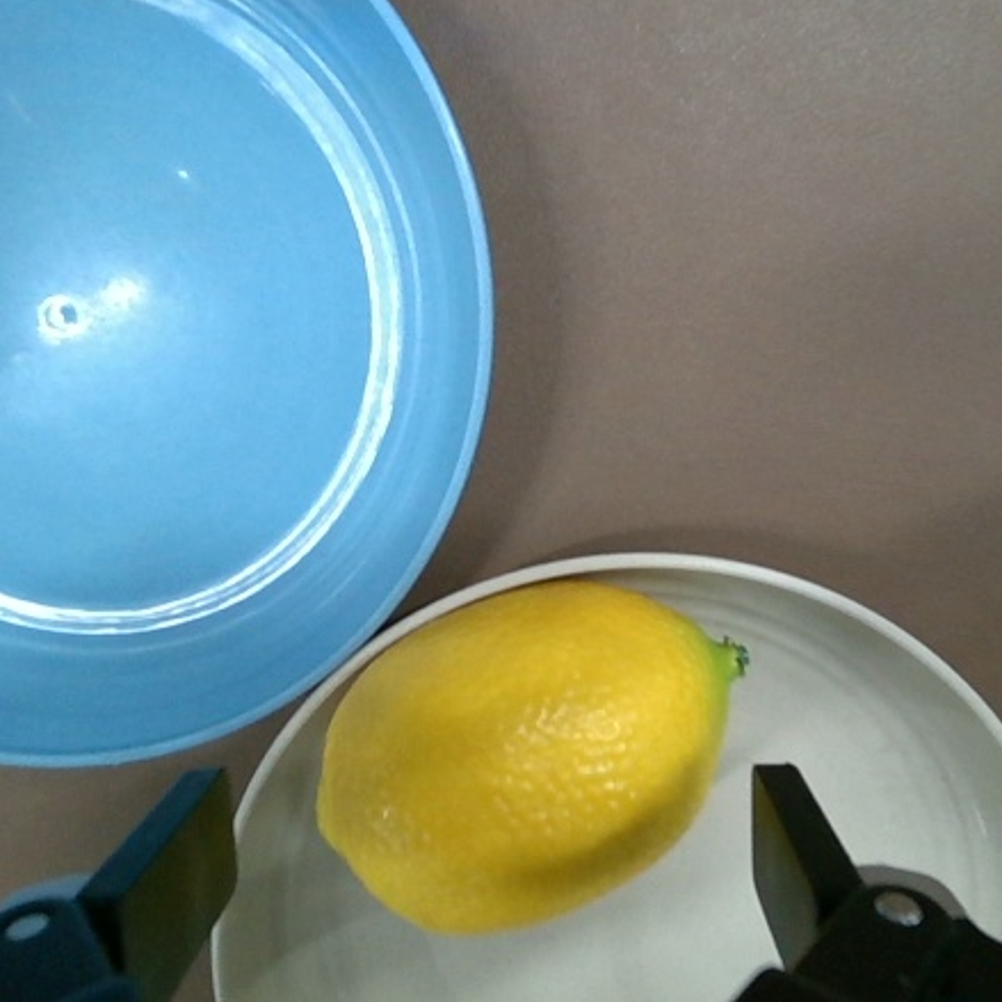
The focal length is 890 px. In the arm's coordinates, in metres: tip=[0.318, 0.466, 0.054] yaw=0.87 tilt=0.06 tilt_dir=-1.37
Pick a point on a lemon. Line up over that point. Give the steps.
Lemon: pixel (519, 756)
Where the gripper would land: (495, 779)
Error right in the image ≈ 0.004 m
Error up in the image ≈ 0.007 m
Image right, in the arm's axes = (cos(yaw), sin(yaw)) = (cos(0.87), sin(0.87)) = (0.645, 0.764)
Image up, in the arm's axes = (-sin(yaw), cos(yaw)) = (-0.764, 0.645)
Move = error right × image right + error up × image up = 0.004 × (0.645, 0.764) + 0.007 × (-0.764, 0.645) = (-0.003, 0.008) m
New position = tip + move = (0.318, 0.466) + (-0.003, 0.008) = (0.315, 0.474) m
Distance to move = √((-0.003)² + 0.008²) = 0.009 m
Lined up to begin with (within 0.02 m)? 0.009 < 0.02, so yes
